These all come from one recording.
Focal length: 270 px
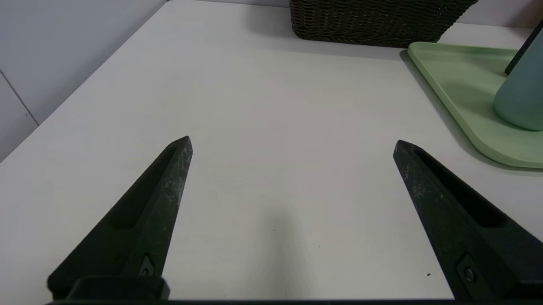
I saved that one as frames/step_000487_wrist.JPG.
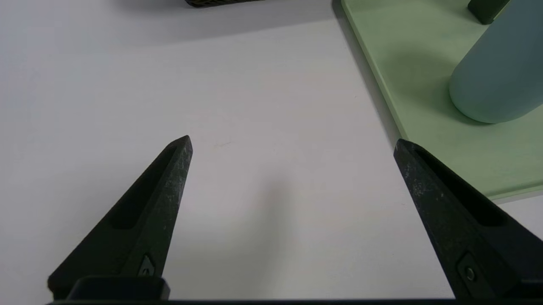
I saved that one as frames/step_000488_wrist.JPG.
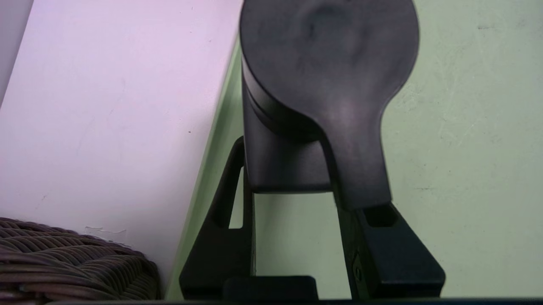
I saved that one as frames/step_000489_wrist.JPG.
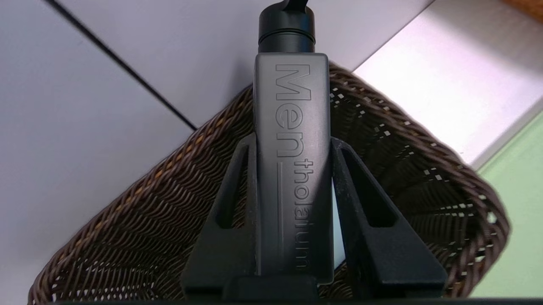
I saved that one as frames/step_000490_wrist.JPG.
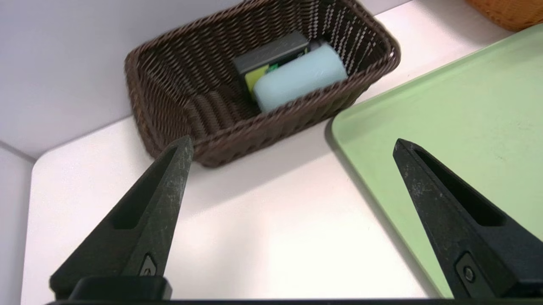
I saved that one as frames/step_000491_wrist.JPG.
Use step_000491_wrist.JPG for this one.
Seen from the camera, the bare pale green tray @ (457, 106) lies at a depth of 36.1 centimeters.
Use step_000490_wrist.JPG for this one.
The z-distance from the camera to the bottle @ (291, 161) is 12.5 centimeters.
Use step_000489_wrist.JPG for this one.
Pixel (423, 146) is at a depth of 17.6 centimeters.
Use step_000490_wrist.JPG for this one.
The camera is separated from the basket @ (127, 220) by 22.4 centimeters.
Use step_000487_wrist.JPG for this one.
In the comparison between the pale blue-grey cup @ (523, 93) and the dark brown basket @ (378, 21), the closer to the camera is the pale blue-grey cup.
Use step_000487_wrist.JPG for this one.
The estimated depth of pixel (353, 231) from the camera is 19.8 centimeters.
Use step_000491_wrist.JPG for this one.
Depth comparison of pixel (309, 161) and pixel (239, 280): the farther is pixel (309, 161).
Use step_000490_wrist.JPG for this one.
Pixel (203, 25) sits 16.2 centimeters from the camera.
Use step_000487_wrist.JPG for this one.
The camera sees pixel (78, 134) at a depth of 25.4 centimeters.
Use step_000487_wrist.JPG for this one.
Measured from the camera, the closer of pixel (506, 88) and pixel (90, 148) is pixel (90, 148).
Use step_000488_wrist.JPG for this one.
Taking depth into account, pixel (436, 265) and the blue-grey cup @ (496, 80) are 14.3 centimeters apart.
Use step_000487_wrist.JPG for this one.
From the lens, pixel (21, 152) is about 23.4 centimeters away.
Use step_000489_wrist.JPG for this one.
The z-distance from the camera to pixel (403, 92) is 18.0 centimeters.
